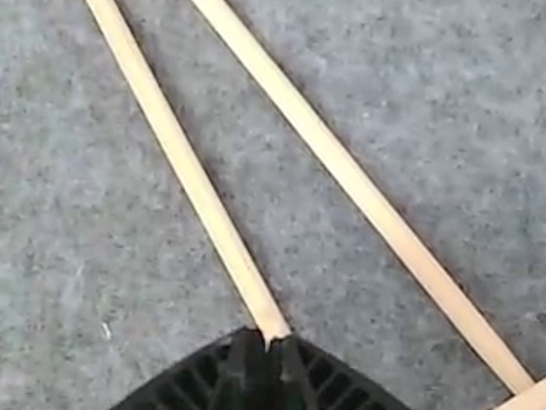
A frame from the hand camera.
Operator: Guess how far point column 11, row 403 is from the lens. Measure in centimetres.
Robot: 17.4cm.
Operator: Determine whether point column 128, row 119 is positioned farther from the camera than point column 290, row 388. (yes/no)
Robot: Yes.
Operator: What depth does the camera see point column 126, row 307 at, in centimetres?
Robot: 17.3cm.
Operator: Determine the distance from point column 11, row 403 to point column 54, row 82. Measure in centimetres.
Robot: 7.2cm.
